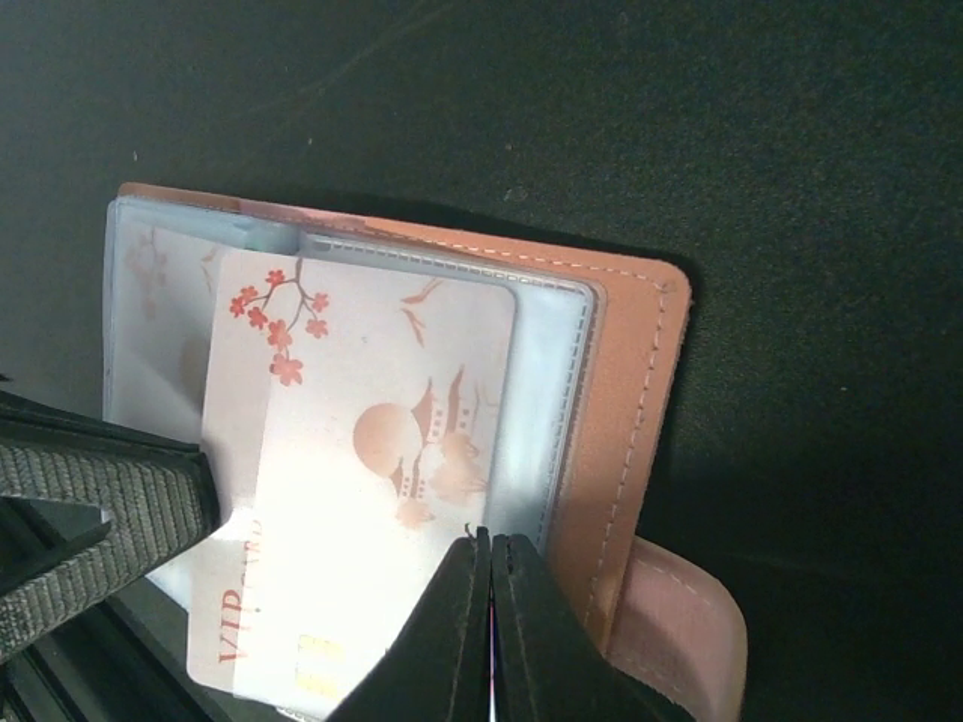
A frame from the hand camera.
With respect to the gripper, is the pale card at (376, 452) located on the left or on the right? left
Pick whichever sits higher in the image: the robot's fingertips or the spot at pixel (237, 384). the spot at pixel (237, 384)
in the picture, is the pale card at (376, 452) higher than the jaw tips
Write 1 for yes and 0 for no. 1
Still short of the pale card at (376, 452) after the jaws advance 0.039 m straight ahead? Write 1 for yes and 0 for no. 0
